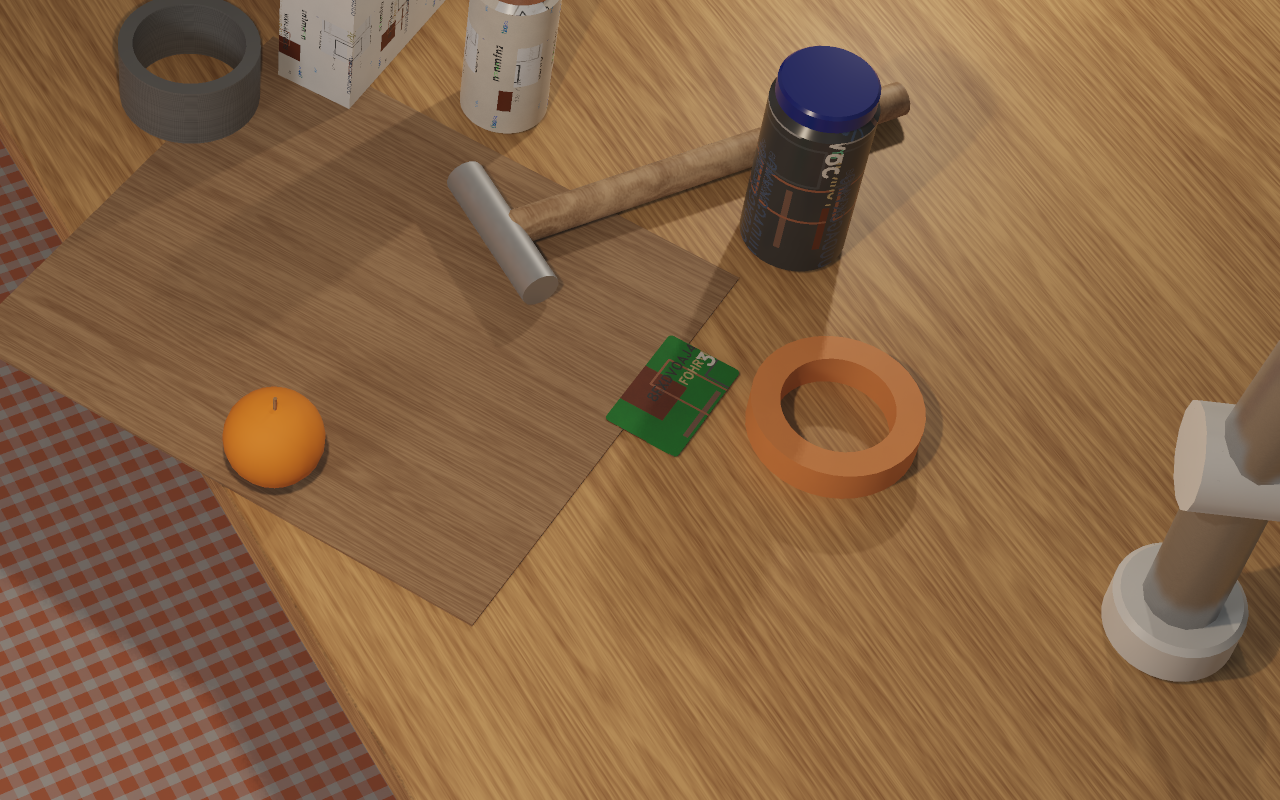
Q1. Depth estimate for the hammer at pixel x=601, y=199, please.
Options: 1.81 metres | 0.53 metres | 0.98 metres | 3.36 metres
A1. 1.81 metres

Q2. I want to know how far the jar at pixel x=810, y=158 is from the camera.
Options: 1.73 metres | 1.19 metres
A2. 1.73 metres

Q3. How far into the scene is point x=79, y=651, counting from the camera?
Options: 4.09 metres | 2.31 metres
A3. 2.31 metres

Q4. Between point x=1214, y=595 and point x=15, y=646, which is nearer the lens?
Options: point x=1214, y=595 | point x=15, y=646
A4. point x=1214, y=595

